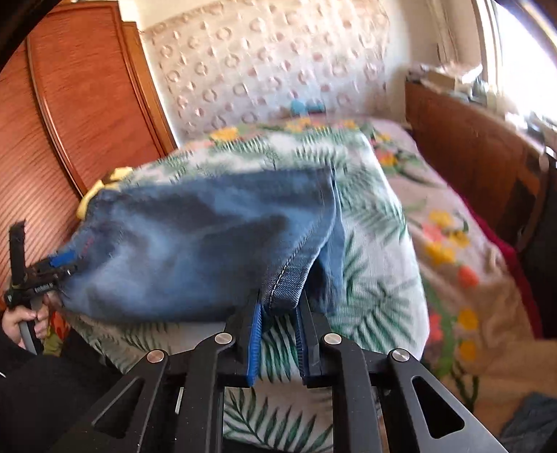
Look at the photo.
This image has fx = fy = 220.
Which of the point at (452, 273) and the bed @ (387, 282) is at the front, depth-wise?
The bed @ (387, 282).
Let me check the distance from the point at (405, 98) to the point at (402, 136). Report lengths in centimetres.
About 110.7 cm.
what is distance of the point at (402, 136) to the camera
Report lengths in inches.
About 39.8 in.
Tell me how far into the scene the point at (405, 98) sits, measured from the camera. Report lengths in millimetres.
About 1640 mm.
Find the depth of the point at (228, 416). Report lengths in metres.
About 0.135 m.
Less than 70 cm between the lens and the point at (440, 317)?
Yes.
